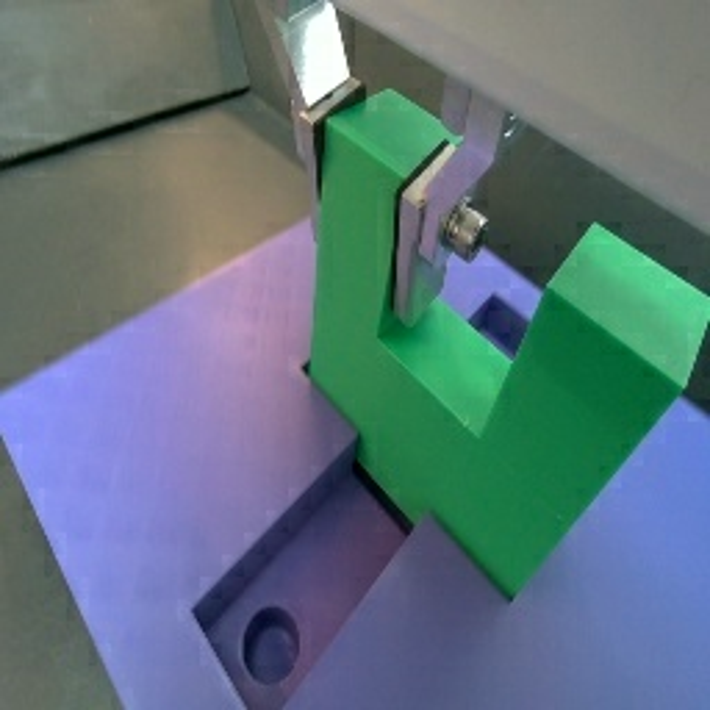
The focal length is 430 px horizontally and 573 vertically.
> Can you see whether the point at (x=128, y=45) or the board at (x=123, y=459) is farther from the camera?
the point at (x=128, y=45)
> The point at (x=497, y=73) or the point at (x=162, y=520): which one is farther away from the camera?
the point at (x=162, y=520)
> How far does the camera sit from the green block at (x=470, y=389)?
13.7 centimetres
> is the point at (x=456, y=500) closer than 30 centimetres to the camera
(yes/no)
yes
